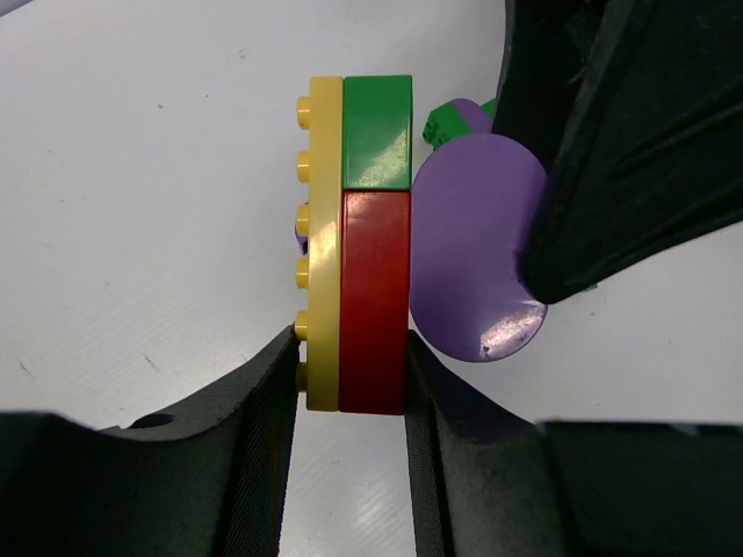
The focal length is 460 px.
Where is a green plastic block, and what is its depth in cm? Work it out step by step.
Pixel: (377, 101)
Edges: (377, 77), (377, 189)
Apparent span = 189 - 77 = 112 px
Physical span: about 3.1 cm
Distance from the camera = focal length * physical span / apparent span = 460 * 3.1 / 112 = 12.7 cm
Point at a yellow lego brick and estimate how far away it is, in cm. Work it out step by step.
Pixel: (320, 110)
Edges: (317, 410), (320, 78)
Apparent span = sqrt((320 - 317)^2 + (410 - 78)^2) = 332 px
Physical span: about 9.5 cm
Distance from the camera = focal length * physical span / apparent span = 460 * 9.5 / 332 = 13.2 cm
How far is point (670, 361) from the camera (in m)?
0.364
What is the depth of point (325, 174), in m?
0.129
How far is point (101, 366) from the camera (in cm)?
32.8
